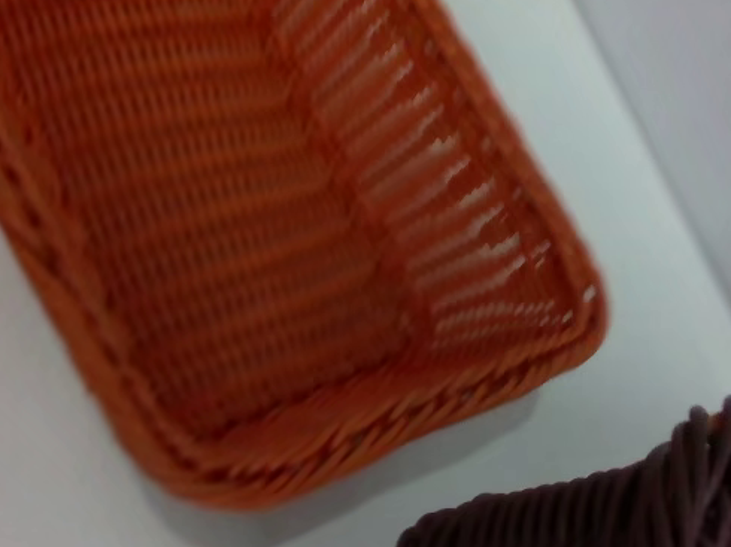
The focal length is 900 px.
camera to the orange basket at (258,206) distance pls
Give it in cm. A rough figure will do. 38 centimetres
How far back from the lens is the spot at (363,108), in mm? 405 millimetres
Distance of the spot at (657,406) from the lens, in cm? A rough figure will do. 45 centimetres
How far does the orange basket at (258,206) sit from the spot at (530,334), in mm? 124 millimetres
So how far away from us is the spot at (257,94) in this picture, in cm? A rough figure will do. 40 centimetres
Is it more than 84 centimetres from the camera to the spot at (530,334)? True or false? false
